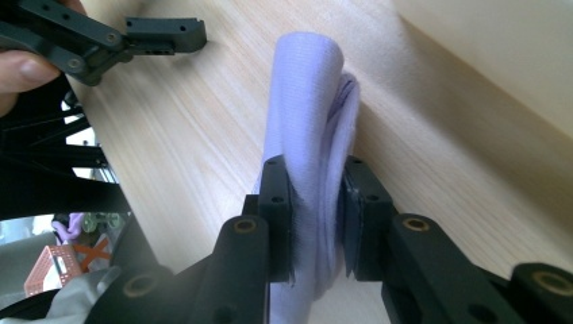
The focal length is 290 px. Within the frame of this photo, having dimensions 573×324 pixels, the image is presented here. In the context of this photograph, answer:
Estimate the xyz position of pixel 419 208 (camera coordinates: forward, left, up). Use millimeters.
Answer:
(113, -52, -18)

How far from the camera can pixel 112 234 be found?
53.62 inches

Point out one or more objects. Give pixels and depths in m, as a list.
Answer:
- cloth (304, 101): 0.088 m

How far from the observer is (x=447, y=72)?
110mm

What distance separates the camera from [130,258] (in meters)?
0.41

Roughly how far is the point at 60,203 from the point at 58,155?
3.578ft

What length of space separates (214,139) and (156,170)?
0.06 meters

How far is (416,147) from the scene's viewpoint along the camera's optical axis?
4.52 inches

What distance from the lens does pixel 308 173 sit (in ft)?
0.29

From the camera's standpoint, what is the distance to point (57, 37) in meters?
0.15

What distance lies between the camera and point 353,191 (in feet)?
0.27

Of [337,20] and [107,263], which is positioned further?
[107,263]

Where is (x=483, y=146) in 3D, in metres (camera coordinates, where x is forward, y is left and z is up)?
(0.103, -0.070, 0.005)

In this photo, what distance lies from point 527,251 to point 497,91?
55 millimetres

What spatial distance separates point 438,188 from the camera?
110 mm

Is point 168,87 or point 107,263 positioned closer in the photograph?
point 168,87

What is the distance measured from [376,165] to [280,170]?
51 mm

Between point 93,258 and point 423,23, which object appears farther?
point 93,258
